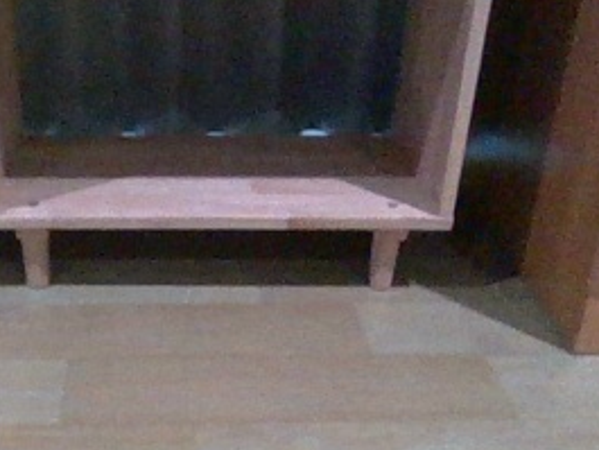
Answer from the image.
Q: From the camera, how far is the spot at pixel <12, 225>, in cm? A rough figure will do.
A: 115 cm
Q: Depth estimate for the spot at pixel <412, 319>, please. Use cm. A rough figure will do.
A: 117 cm
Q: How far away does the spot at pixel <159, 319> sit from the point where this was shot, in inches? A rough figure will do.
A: 44 in
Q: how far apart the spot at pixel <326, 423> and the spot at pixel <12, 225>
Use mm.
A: 497 mm
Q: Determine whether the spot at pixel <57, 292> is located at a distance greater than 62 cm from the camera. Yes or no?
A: Yes
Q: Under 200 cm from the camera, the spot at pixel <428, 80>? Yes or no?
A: Yes
